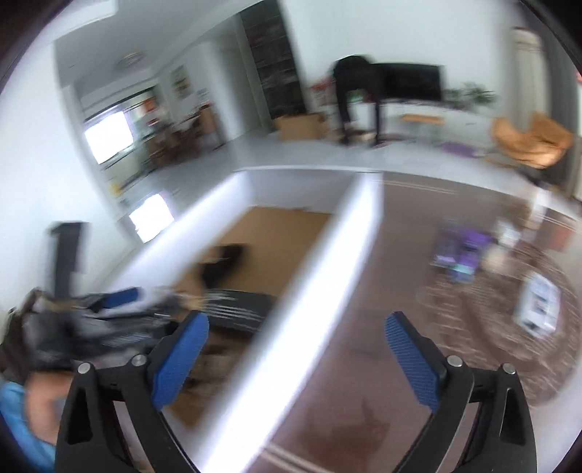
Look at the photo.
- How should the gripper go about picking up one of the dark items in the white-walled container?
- Come down from above through the open top, keeping the fingers clear of the white walls, and close gently around a single item.
- Compared with the spot at (317,205), is the brown table at (364,364) closer to the camera? Write 1 for yes and 0 for no.
- 1
- In the actual world, the brown table at (364,364) is how far from the spot at (190,344), in m? A rough figure will do.
- About 0.20 metres.
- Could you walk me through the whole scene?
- A gripper with blue pads on its two black fingers is held over a brown surface, next to an open white-walled container holding some dark items. Several small, blurry objects lie farther along the surface on the right, and part of another device and a hand show at the left edge. Behind is a bright room with white walls, a dark screen and an orange-brown chair.
- What is the distance between the camera and the spot at (361,392), in m? A rough figure will do.
- About 0.20 metres.
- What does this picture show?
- It shows a view from a gripper with blue-padded fingers over a brown surface, with a white-walled container of dark items beside it and a bright room in the background.
- Which has more distance from the camera: the spot at (208,135) or the spot at (190,344)?
- The spot at (208,135).
